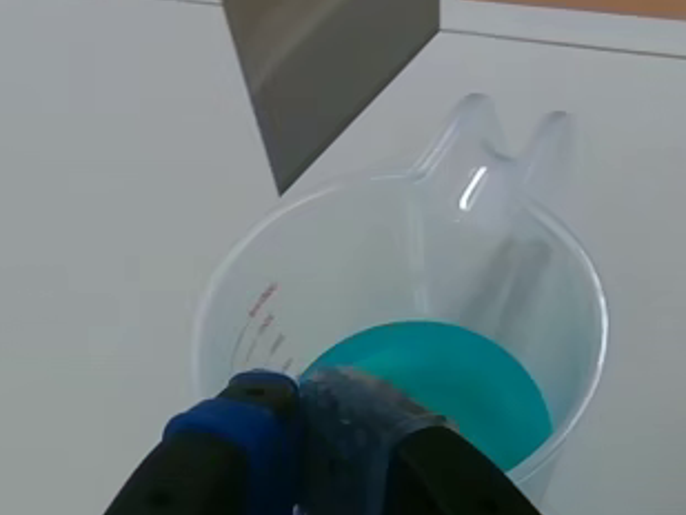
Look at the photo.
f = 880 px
(1) How far back from the lens is pixel (405, 491)?
Options: 419 mm | 98 mm | 202 mm | 867 mm
Solution: 98 mm
(2) Camera distance of pixel (542, 445)?
Options: 126 mm | 446 mm | 67 mm | 237 mm
Solution: 237 mm
(3) For the log: distance between pixel (209, 160) and pixel (405, 491)?
Options: 285 mm | 600 mm | 136 mm
Solution: 285 mm
